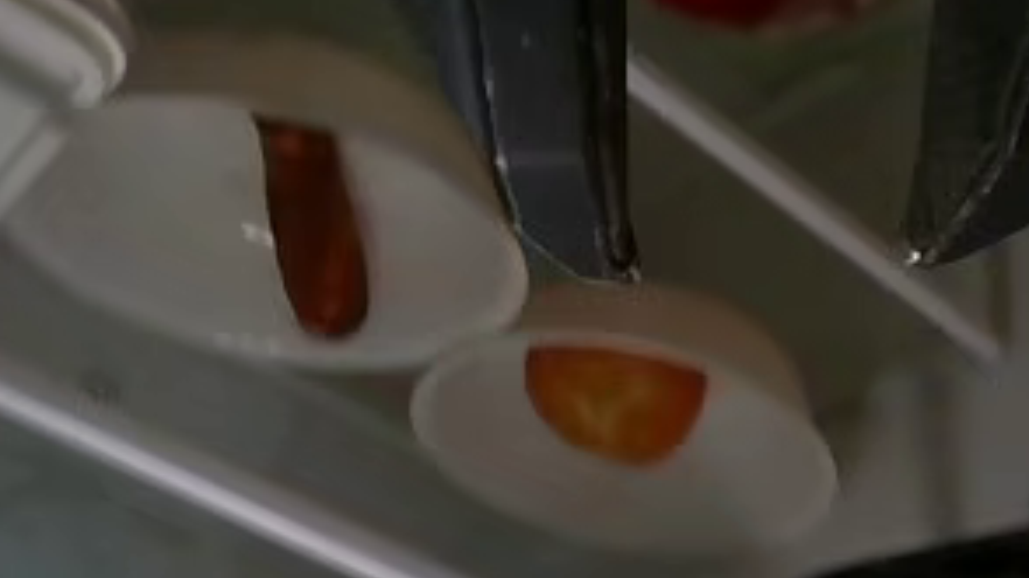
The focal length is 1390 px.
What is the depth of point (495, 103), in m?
0.082
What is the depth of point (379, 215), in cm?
48.8
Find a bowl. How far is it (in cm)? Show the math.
Pixel: (750, 478)
Edges: (414, 420), (810, 420)
Size in pixels = 810 - 414 = 396 px
True size ≈ 16.3 cm
Distance = focal length × true size / size in pixels = 1390 × 16.3 / 396 = 57.2 cm
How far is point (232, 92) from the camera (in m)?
0.392
